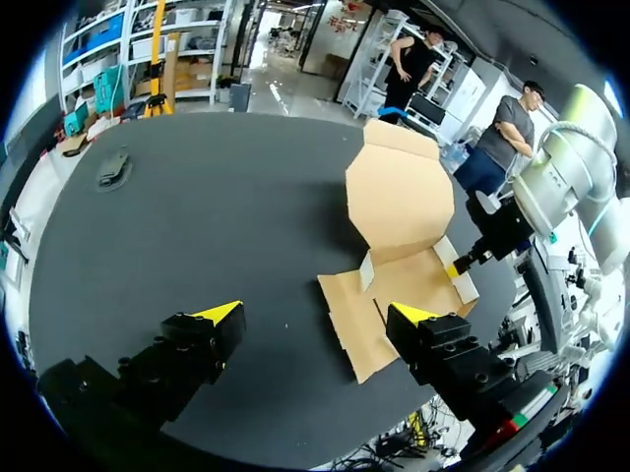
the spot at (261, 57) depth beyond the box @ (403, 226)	3.219 m.
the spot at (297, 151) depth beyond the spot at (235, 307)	0.305 m.
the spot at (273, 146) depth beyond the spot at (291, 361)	0.208 m.
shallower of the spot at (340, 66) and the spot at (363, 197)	The spot at (363, 197).
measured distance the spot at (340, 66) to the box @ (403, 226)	4.679 m.
